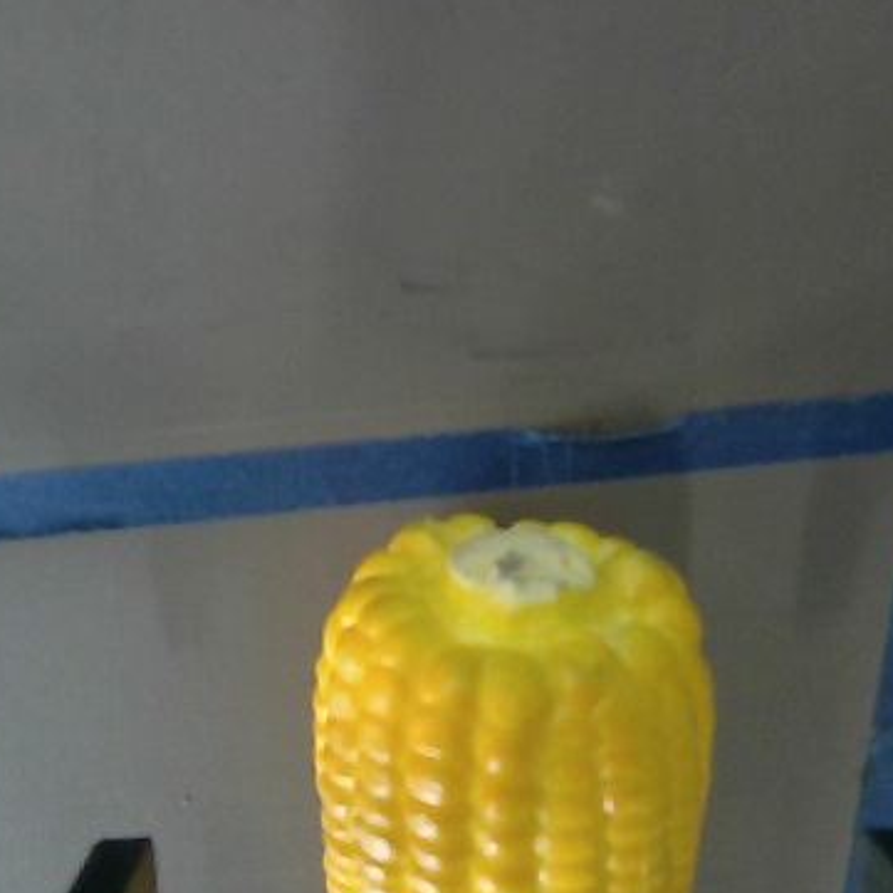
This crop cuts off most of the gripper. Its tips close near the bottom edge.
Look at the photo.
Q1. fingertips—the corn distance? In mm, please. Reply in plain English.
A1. Distance from the claw tips to the corn is estimated at 45 millimeters.

